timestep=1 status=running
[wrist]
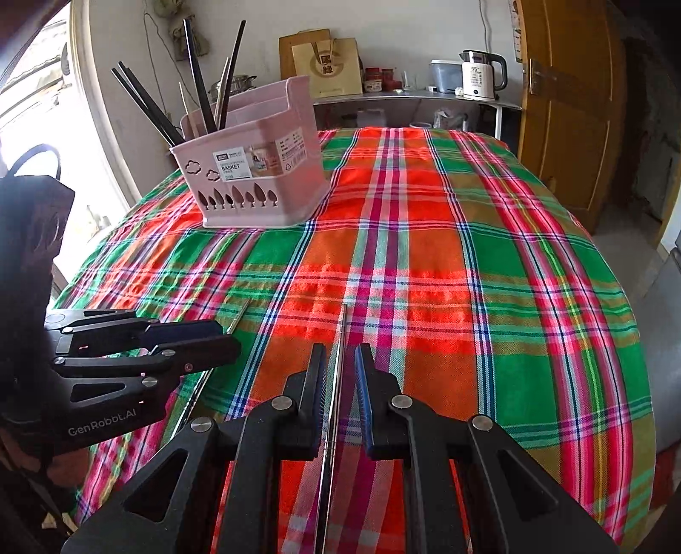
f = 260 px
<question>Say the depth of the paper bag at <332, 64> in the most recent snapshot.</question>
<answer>Roughly 36.1 in</answer>
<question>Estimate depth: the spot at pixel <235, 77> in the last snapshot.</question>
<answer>Roughly 38.5 in</answer>
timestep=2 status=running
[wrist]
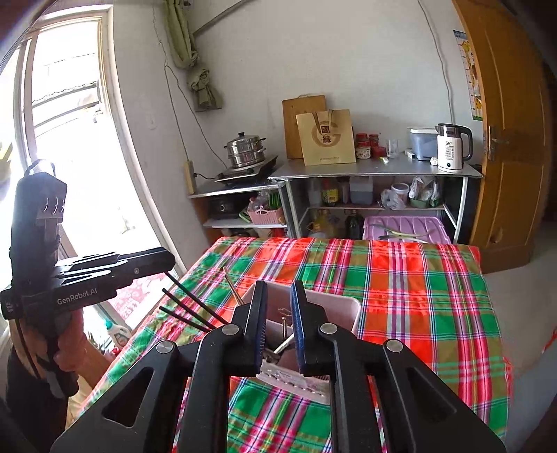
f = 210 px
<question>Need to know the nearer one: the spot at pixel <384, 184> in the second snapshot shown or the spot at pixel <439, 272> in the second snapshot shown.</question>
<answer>The spot at pixel <439, 272> in the second snapshot shown</answer>
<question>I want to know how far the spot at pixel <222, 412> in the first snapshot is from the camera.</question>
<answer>Roughly 5.1 in</answer>
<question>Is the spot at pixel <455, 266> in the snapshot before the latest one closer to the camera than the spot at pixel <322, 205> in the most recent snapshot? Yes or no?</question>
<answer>Yes</answer>
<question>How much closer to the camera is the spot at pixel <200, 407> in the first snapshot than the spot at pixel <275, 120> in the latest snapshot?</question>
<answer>50.4 in</answer>
